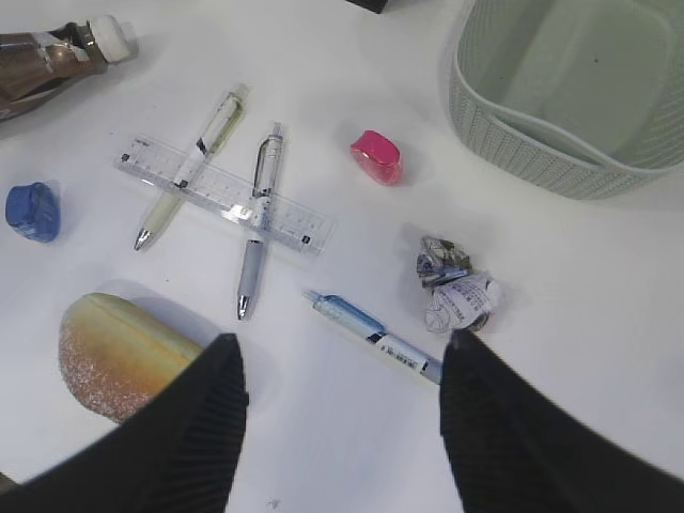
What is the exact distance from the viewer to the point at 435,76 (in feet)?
1.339

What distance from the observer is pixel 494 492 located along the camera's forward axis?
0.085 m

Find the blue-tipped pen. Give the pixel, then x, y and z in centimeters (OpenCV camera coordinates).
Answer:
(374, 335), at (2.0, 6.5, 34.9)

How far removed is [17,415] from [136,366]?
0.406ft

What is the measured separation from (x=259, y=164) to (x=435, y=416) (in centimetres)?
21.5

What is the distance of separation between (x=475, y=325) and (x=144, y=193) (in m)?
0.256

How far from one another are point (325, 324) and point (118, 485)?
0.978 ft

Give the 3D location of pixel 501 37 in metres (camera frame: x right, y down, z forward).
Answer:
(0.121, -0.153, 0.405)

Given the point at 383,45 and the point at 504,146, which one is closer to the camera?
the point at 504,146

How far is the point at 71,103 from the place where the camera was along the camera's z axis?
1.373 ft

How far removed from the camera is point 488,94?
0.399m

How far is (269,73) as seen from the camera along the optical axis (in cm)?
41.7

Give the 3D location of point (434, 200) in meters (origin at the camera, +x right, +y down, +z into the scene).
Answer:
(0.065, -0.026, 0.381)

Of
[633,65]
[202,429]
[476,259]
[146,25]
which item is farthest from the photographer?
[146,25]

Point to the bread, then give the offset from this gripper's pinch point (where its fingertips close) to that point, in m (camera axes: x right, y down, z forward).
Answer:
(124, 353), offset (-0.126, 0.042, 0.184)

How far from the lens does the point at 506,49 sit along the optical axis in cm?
40.6

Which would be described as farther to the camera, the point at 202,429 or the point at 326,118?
the point at 326,118

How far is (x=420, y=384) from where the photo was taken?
13.65 inches

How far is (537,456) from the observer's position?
0.071 meters
